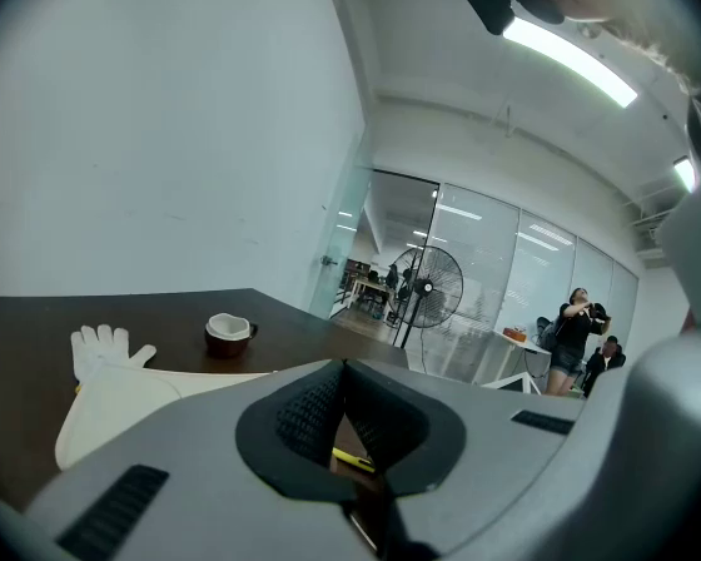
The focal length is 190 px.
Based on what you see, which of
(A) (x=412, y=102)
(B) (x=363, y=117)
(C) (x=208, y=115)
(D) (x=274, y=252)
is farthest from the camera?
(A) (x=412, y=102)

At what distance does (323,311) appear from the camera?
2.16 metres

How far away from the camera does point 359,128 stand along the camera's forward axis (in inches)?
64.27

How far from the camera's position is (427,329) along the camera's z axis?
2.44 meters

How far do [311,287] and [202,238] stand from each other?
1.27 metres

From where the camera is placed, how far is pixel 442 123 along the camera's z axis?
2.13 meters

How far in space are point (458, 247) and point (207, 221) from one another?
2.62 metres

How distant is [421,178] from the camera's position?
229.2cm

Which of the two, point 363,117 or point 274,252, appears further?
point 363,117

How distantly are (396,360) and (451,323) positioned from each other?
2107mm

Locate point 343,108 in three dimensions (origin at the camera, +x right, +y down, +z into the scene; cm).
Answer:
(-4.4, -138.0, 118.5)

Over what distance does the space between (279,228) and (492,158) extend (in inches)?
119.62

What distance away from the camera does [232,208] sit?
2.229 ft

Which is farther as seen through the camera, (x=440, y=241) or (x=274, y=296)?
(x=440, y=241)

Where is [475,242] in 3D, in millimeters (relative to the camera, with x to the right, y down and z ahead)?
(1660, -493, 2244)

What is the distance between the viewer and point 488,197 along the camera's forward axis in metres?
2.15

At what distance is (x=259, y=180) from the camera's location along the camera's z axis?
76.4 centimetres

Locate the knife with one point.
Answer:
[353, 461]
